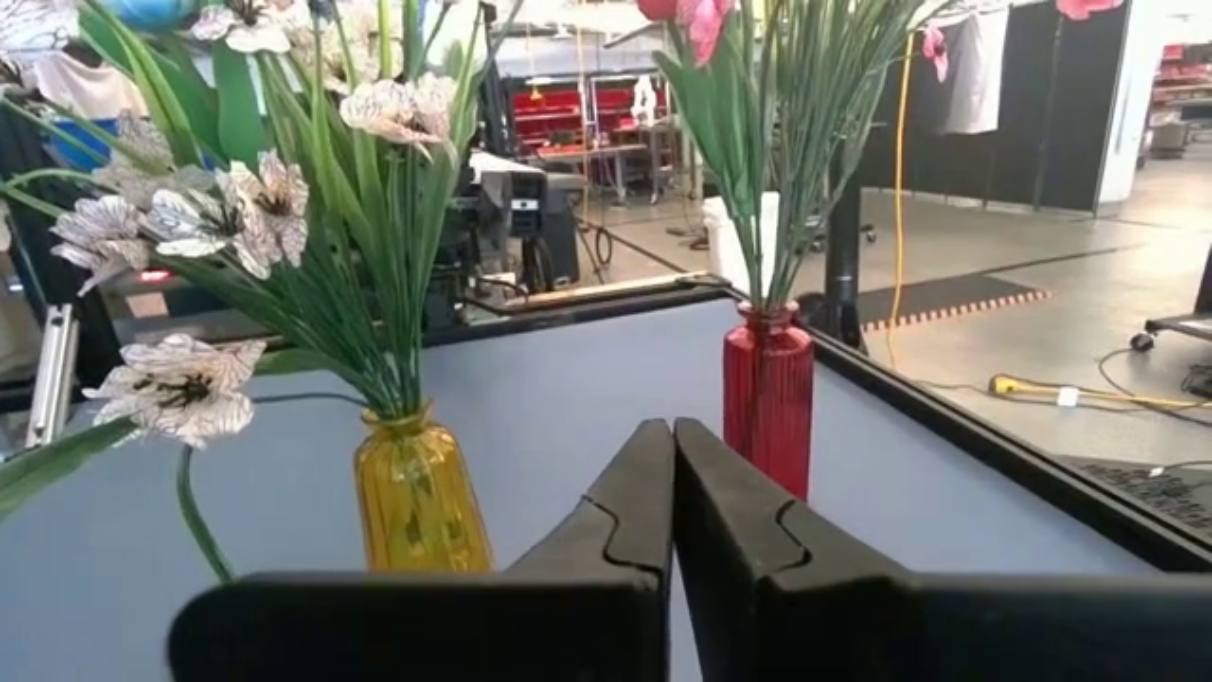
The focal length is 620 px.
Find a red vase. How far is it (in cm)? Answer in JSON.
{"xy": [767, 396], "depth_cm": 34.6}
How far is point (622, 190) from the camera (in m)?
5.16
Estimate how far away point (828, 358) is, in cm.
59.9
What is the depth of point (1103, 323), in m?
3.08
